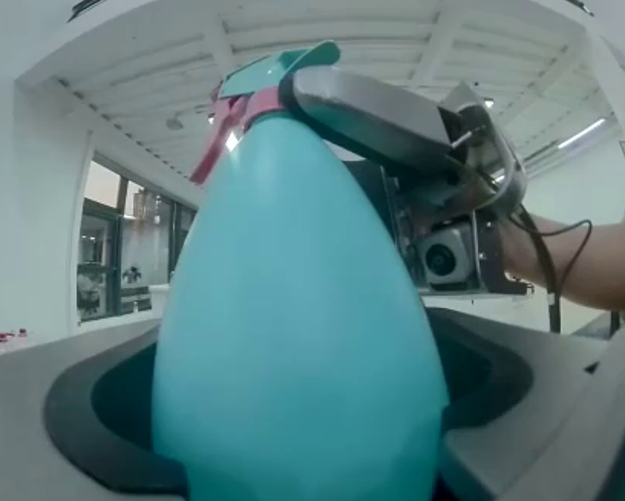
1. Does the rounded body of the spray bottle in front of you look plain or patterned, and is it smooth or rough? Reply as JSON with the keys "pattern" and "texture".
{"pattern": "plain", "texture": "smooth"}
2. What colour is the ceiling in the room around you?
White
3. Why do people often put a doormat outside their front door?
It lets people wipe dirt and moisture off their shoes before they come inside.
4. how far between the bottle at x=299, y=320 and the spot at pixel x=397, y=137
Approximately 8.2 centimeters.
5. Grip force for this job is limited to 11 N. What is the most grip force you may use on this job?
11 N
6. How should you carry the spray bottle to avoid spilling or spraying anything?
Keep it upright with a firm but gentle grip, and avoid squeezing the trigger.
